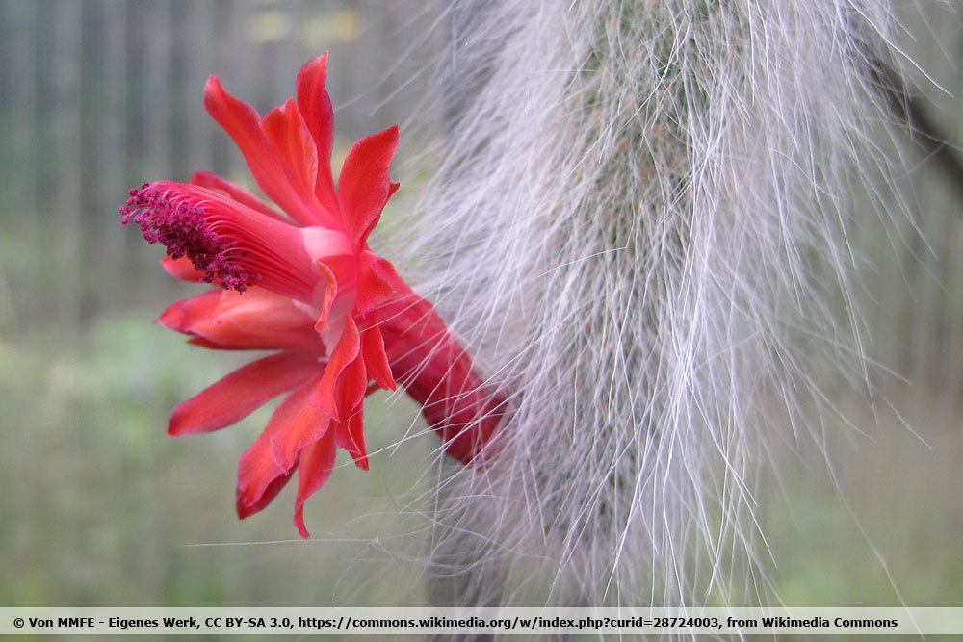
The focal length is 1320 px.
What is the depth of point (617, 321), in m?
0.208
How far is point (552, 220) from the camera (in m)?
0.212
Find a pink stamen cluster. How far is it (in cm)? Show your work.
Location: (186, 237)
Edges: (127, 192), (252, 284)
Size in the image = sqrt((252 - 127)**2 + (284 - 192)**2) = 155 px
Actual size ~ 2.3 cm
Distance = focal length * actual size / size in the image = 1320 * 2.3 / 155 = 19.6 cm
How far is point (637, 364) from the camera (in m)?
0.209
